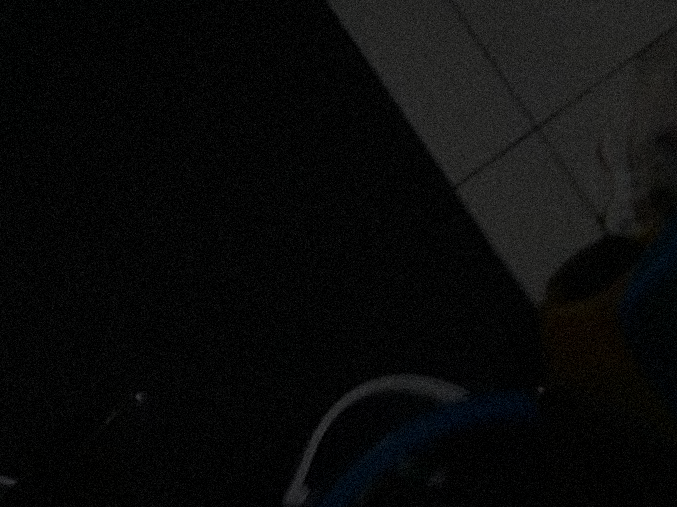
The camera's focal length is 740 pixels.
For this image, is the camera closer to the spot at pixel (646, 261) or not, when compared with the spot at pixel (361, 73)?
yes
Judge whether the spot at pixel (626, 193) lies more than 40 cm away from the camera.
yes
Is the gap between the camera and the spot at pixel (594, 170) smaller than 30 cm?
no
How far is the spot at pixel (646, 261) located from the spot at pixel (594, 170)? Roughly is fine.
around 24 cm
